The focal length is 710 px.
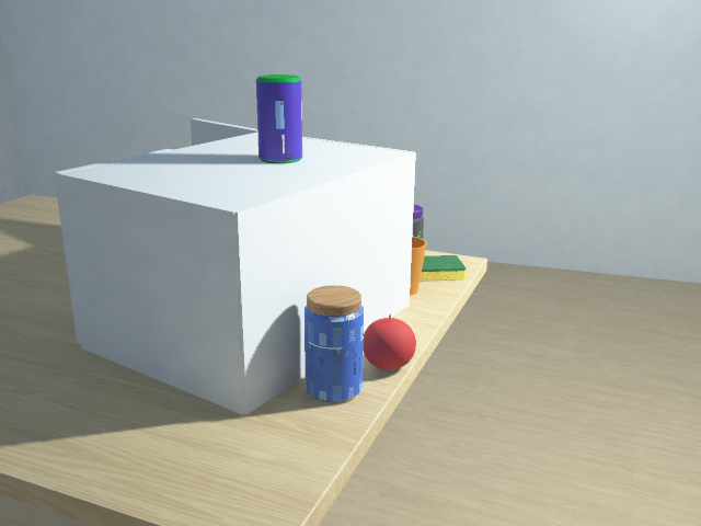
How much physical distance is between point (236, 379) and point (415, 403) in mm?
1688

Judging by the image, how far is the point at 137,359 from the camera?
98.5cm

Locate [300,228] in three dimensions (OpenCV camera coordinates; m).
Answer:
(-0.064, -0.044, 0.909)

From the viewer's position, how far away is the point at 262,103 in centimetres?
101.5

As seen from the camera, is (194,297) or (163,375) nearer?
(194,297)

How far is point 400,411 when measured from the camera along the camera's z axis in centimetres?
244.1

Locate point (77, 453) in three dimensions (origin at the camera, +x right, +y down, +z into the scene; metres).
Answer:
(-0.314, 0.218, 0.814)

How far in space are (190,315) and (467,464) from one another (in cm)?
149.5

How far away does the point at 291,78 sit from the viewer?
1.006 metres

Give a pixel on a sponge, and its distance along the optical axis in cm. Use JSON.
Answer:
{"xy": [443, 269], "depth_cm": 132.2}

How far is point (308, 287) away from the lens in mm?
950

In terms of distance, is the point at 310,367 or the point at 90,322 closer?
the point at 310,367

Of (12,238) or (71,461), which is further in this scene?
(12,238)

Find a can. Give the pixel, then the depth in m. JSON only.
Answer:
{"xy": [279, 118], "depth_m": 1.014}

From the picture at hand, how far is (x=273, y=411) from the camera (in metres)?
0.901

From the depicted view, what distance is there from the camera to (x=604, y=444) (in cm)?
227.2

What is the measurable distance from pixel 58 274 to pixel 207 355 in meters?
0.585

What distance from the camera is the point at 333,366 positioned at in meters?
0.897

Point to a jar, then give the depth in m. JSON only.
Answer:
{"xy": [333, 343], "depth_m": 0.886}

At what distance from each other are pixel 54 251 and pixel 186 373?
682 millimetres
